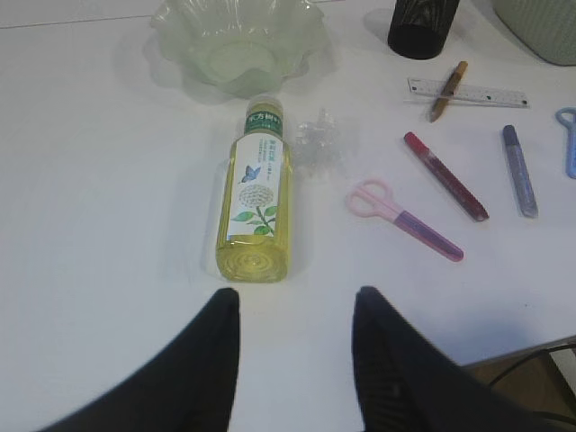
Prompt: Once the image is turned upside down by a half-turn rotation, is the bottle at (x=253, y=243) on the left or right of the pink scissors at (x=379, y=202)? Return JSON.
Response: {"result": "right"}

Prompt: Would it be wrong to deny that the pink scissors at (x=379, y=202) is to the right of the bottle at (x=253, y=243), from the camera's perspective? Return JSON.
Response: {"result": "yes"}

